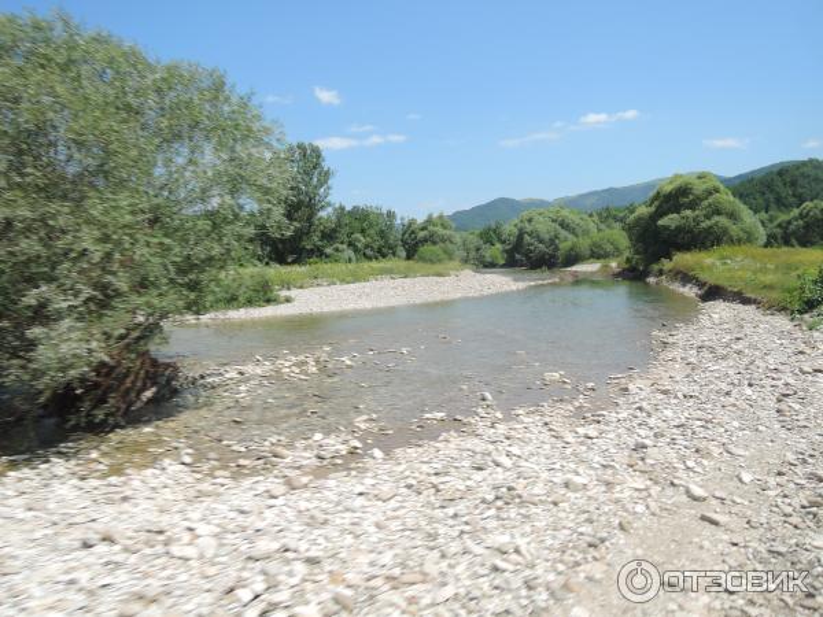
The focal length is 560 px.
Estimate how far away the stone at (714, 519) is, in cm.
715.2
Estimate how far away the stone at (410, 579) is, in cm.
620.7
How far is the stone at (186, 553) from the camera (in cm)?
668.4
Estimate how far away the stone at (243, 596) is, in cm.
584.8
